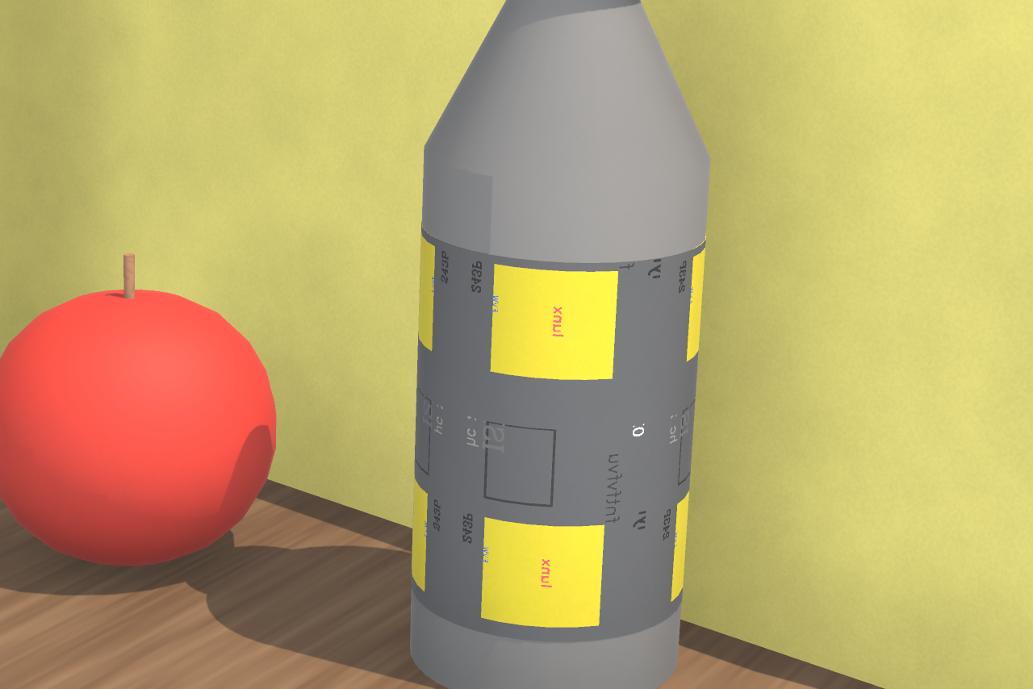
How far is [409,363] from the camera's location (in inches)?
20.98

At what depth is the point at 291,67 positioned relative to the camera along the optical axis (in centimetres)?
53.8

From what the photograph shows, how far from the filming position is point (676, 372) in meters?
0.441

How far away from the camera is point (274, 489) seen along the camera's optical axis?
566mm

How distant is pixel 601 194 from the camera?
419 mm

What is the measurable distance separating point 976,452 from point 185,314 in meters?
0.180

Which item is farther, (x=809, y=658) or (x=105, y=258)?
(x=105, y=258)

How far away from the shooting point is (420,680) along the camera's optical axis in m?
0.460

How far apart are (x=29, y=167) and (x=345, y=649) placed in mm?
203

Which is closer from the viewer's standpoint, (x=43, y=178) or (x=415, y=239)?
(x=415, y=239)

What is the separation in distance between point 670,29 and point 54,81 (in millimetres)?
204

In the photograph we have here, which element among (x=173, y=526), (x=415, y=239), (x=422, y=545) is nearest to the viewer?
(x=422, y=545)

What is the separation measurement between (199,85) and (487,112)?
15.5 cm

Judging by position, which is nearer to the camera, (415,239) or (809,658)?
(809,658)

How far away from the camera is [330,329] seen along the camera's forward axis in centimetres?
54.8

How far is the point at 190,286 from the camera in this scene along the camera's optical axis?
0.577 meters

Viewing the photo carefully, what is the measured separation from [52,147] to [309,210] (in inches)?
3.82

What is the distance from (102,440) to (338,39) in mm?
116

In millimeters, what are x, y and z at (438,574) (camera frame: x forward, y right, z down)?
(452, -16, 47)

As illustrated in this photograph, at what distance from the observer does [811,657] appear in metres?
0.475

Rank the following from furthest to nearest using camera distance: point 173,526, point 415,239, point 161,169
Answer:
point 161,169, point 415,239, point 173,526

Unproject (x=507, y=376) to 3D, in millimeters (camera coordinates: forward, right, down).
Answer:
(431, -2, 6)

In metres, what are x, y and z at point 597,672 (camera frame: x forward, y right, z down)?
(0.449, 0.017, 0.067)
